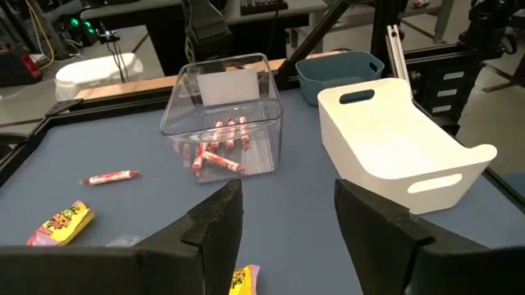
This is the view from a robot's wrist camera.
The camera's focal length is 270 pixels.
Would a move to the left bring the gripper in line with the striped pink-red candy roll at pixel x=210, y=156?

yes

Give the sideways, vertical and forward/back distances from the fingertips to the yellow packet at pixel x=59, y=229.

27 cm to the left, 15 cm down and 18 cm forward

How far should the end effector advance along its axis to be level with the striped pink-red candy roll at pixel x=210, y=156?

23 cm

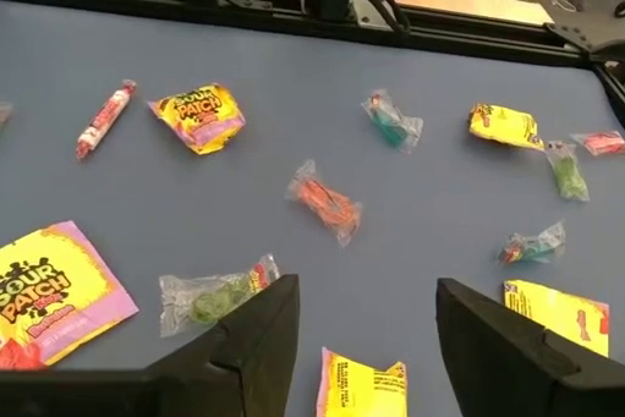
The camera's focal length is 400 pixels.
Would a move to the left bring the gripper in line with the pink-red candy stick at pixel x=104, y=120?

yes

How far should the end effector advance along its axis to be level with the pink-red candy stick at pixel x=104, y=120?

23 cm

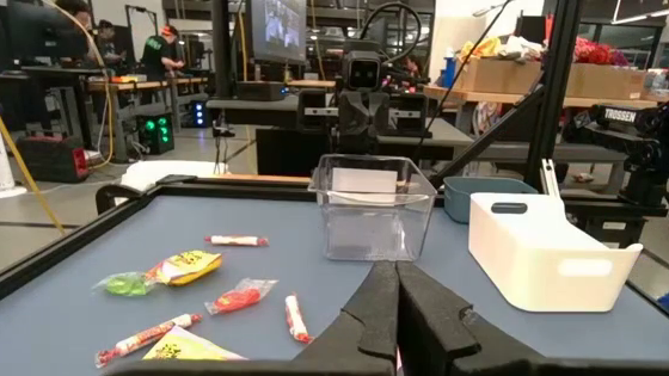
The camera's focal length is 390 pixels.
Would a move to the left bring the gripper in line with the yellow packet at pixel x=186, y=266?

yes

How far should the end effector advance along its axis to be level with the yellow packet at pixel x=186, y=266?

31 cm

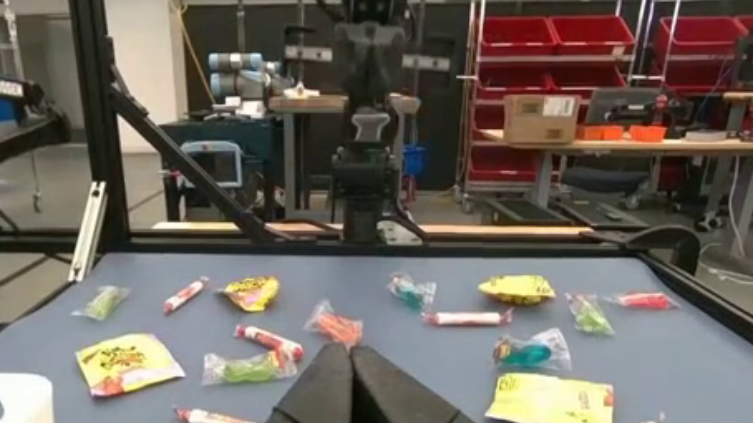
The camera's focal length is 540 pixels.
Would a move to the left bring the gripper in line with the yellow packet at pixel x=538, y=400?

no

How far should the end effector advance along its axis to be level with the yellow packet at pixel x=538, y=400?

25 cm

